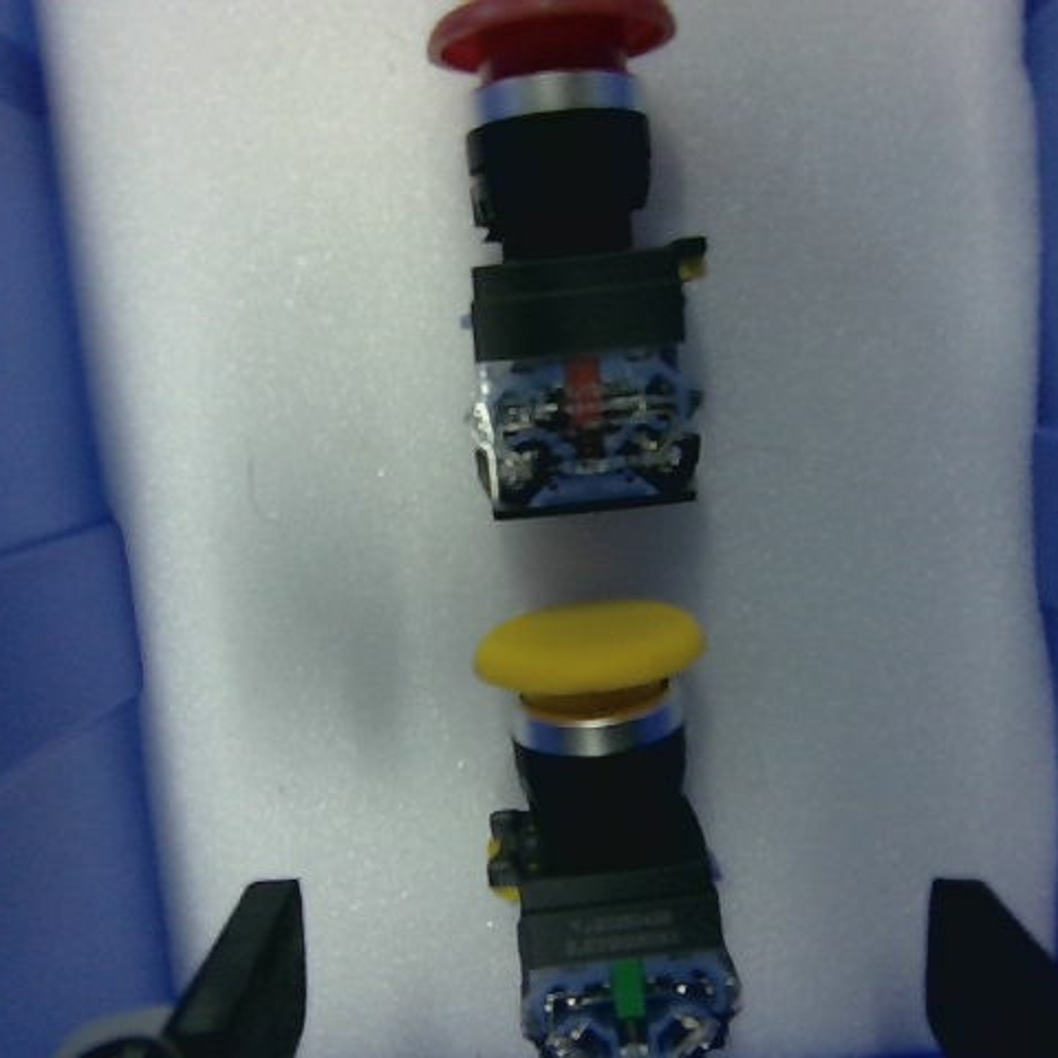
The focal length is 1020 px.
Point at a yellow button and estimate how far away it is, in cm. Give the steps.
Pixel: (591, 649)
Edge pixels: (474, 661), (702, 635)
Apparent size = sqrt((702 - 474)^2 + (661 - 635)^2) = 229 px
Physical size: about 4.0 cm
Distance from the camera = focal length * physical size / apparent size = 1020 * 4.0 / 229 = 17.8 cm
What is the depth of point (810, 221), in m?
0.183
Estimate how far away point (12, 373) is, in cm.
16.4
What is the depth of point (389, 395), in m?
0.187
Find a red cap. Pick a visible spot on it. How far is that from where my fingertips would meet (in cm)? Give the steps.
Where the fingertips would meet: at (625, 899), depth: about 16.0 cm
Red cap: at (492, 38), depth: about 15.0 cm
Forward = object depth - fingertip depth = 15.0 - 16.0 = -1.0 cm
Right of the fingertips: about -2.0 cm
Down from the fingertips: about -13.0 cm
Distance = sqrt(forward^2 + right^2 + down^2) = sqrt((-1.0)^2 + (-2.0)^2 + (-13.0)^2) = 13.2 cm
